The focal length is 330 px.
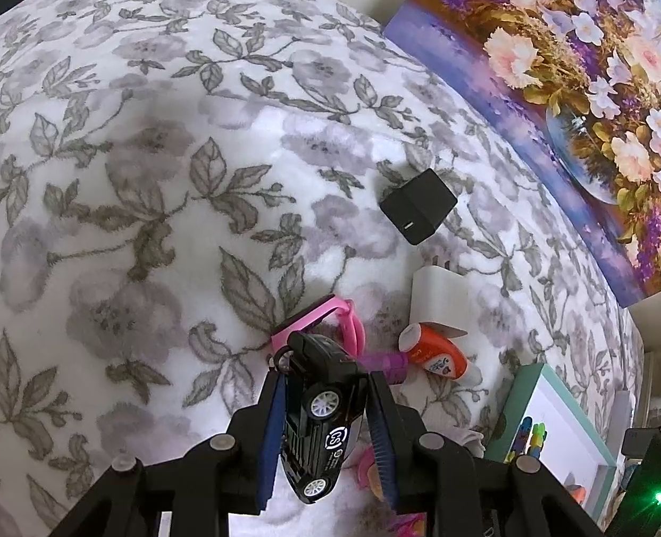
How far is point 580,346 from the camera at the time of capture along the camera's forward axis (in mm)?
311

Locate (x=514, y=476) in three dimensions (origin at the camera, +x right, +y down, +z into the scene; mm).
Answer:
(46, 50, 59)

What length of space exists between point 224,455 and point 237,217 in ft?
0.527

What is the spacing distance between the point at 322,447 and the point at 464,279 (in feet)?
0.547

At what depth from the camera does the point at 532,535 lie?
0.040m

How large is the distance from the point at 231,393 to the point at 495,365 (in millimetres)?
213

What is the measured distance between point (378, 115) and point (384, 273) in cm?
16.0

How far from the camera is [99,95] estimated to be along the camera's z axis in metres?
0.183

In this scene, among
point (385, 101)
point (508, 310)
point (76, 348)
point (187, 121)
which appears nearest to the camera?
point (76, 348)

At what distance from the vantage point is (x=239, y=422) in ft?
0.277

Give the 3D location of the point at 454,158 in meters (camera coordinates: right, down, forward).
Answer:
(0.126, -0.114, 0.305)

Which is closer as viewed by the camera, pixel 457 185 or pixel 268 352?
pixel 268 352

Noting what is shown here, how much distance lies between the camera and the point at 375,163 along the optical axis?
26.3cm

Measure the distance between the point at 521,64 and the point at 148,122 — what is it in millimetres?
407

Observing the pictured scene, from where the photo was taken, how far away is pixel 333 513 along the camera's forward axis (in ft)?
0.535

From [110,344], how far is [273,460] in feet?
0.428

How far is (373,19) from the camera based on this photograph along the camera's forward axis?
0.367 m

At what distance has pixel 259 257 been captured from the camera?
201mm

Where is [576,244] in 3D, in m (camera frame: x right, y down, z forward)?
(0.356, -0.044, 0.375)

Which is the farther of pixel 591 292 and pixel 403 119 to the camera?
pixel 591 292

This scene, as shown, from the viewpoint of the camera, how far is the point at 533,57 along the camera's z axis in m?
0.279

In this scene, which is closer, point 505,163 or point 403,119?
point 403,119

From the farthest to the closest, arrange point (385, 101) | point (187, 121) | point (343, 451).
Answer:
point (385, 101), point (187, 121), point (343, 451)
